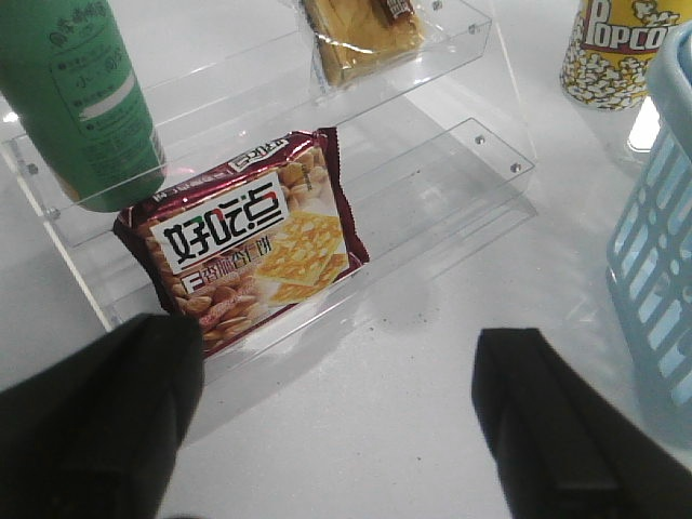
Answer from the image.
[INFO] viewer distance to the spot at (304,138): 13.3 in.
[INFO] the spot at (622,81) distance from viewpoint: 20.1 in.
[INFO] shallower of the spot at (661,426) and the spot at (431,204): The spot at (661,426).
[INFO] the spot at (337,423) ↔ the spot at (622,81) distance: 16.3 in.
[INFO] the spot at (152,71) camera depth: 23.2 in.
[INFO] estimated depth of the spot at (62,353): 15.2 in.
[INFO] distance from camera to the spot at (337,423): 13.9 in.
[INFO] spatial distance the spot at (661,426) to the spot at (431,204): 9.2 in.
